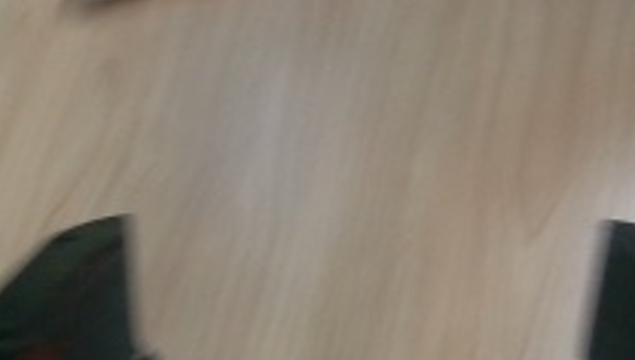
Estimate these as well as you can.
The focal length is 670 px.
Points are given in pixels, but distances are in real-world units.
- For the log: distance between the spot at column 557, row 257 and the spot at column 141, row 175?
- Taking depth into account, the spot at column 557, row 257 and the spot at column 141, row 175 are 19.5 cm apart.
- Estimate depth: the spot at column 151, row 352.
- The distance from the camera to the spot at column 151, row 352 is 28.7 cm.
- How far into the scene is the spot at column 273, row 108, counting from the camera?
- Along the camera's viewing axis, the spot at column 273, row 108 is 32.7 cm out.
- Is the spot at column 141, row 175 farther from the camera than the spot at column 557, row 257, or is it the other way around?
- Of the spot at column 141, row 175 and the spot at column 557, row 257, the more distant from the viewpoint is the spot at column 141, row 175.
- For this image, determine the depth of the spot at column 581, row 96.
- The estimated depth of the spot at column 581, row 96 from the camera is 30.3 cm.
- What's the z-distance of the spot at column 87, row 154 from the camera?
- The distance between the lens and the spot at column 87, row 154 is 33.4 cm.
